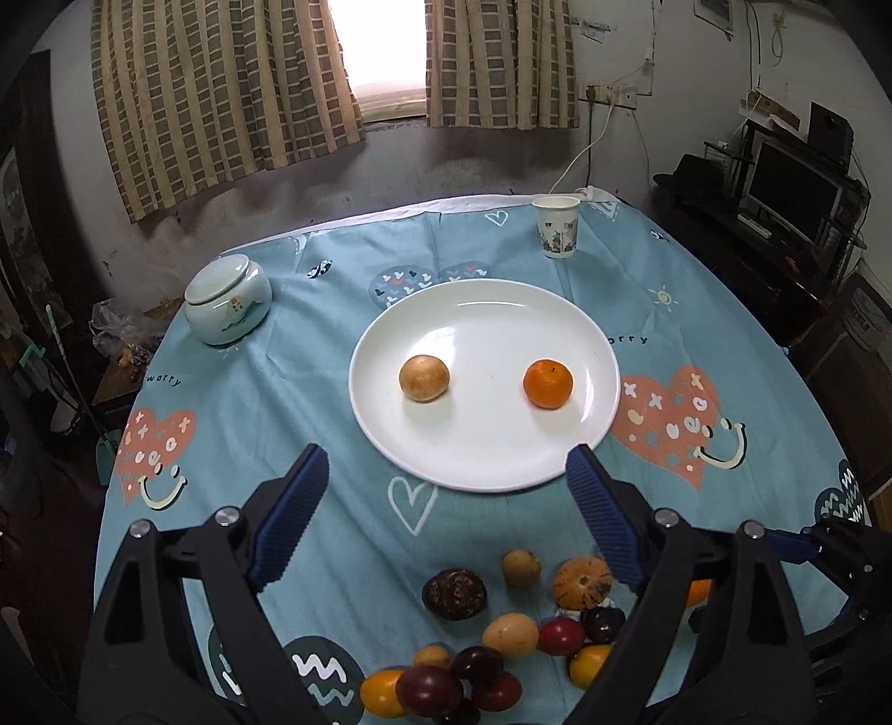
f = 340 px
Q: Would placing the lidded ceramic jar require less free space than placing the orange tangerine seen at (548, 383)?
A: no
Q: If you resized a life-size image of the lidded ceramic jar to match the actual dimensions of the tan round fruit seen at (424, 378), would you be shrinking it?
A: yes
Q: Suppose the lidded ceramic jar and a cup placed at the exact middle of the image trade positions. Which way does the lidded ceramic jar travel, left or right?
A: right
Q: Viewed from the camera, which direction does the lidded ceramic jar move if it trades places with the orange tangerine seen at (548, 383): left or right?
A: right
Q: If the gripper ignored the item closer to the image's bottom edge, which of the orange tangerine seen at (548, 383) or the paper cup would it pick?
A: the paper cup
